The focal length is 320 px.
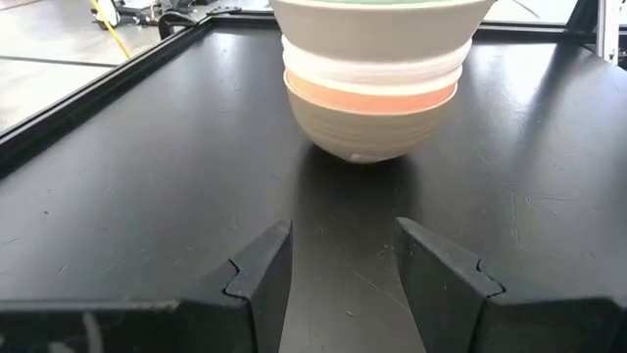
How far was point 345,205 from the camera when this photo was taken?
26.6 centimetres

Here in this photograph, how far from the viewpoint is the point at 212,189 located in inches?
11.13

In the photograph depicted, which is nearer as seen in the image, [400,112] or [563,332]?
[563,332]

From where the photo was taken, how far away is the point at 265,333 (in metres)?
0.07

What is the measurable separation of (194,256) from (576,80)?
55.9 cm

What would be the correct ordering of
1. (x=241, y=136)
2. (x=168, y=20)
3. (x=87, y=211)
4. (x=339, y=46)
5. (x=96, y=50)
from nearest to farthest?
1. (x=339, y=46)
2. (x=87, y=211)
3. (x=241, y=136)
4. (x=168, y=20)
5. (x=96, y=50)

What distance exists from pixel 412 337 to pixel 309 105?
6.68 inches

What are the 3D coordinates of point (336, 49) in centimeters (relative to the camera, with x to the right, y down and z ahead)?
(1.3, -8.3, 20.2)

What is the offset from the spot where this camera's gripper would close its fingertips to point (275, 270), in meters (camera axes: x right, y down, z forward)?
(-0.020, 0.003, -0.033)

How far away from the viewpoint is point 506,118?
14.83 inches

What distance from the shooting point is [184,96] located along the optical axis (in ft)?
1.40

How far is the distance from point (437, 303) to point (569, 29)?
767 millimetres

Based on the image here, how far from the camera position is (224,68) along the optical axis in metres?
0.50

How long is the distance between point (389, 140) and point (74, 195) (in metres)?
0.28

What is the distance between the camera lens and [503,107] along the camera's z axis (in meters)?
0.40

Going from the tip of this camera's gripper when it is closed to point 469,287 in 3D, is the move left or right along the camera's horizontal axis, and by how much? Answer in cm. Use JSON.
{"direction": "right", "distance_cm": 2.0}

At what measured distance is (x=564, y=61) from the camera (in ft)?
1.71

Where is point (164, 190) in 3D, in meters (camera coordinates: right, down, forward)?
(-0.136, 0.010, 0.282)

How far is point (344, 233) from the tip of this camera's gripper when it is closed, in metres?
0.14

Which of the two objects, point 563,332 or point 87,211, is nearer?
point 563,332

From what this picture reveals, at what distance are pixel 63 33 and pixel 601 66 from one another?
5356mm

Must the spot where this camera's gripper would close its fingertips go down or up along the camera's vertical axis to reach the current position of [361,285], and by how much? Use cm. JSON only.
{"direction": "down", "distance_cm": 5.1}

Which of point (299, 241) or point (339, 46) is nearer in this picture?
point (339, 46)

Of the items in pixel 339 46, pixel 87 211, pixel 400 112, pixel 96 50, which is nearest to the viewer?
pixel 339 46

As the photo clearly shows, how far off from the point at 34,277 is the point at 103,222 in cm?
5.5

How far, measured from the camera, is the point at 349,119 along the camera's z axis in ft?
0.76

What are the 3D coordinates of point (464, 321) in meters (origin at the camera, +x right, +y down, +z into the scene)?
(0.031, 0.029, 0.065)
